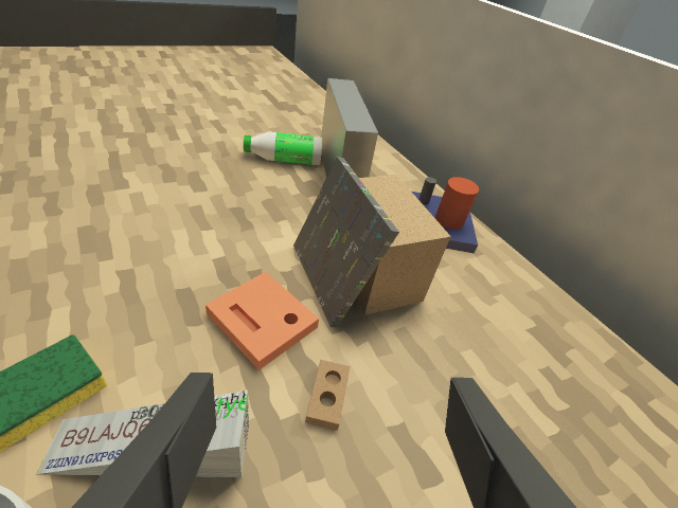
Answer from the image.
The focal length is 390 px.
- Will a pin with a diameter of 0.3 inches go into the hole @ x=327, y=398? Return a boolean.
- True
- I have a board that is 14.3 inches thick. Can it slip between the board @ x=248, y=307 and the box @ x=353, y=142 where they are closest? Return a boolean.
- False
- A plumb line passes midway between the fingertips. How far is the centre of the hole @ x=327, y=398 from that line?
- ~5.2 inches.
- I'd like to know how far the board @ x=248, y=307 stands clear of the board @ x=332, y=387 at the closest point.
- ~1.5 inches.
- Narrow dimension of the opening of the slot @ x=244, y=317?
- ~0.4 inches.
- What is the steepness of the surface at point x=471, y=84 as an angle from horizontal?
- ~90 degrees.
